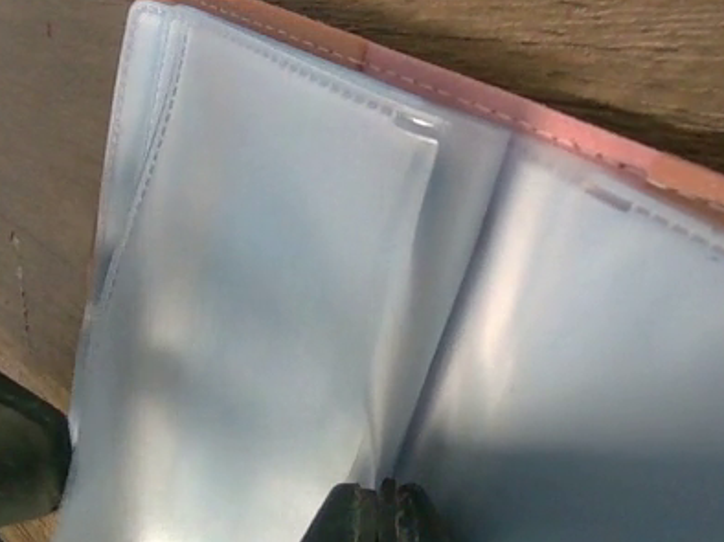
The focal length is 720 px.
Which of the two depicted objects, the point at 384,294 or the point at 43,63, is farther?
the point at 43,63

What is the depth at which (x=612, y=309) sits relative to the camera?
2.84 inches

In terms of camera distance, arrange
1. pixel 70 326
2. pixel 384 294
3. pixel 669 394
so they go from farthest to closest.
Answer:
pixel 70 326 > pixel 384 294 > pixel 669 394

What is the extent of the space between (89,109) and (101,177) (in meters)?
0.02

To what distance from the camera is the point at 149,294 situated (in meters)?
0.13

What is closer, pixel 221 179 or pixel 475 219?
pixel 475 219

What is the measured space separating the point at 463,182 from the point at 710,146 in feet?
0.08

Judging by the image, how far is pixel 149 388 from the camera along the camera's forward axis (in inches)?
5.25

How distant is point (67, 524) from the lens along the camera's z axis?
148 millimetres

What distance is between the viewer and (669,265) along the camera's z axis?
2.67 inches

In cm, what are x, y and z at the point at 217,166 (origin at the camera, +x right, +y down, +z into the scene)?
(-2.3, -1.7, 11.4)

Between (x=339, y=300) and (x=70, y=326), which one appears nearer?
(x=339, y=300)

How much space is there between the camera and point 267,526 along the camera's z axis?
0.11 m

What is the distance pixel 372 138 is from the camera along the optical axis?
0.09m

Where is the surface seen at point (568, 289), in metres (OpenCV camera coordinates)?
(0.022, 0.002, 0.075)

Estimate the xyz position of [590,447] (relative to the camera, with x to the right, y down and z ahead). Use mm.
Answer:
(24, 18, 75)

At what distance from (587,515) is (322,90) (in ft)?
0.20

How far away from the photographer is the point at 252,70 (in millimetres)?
106

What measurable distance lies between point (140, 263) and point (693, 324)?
0.10 metres

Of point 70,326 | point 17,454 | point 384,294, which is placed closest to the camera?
point 384,294

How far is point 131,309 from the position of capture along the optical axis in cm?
13.5

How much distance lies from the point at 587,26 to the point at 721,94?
0.02m
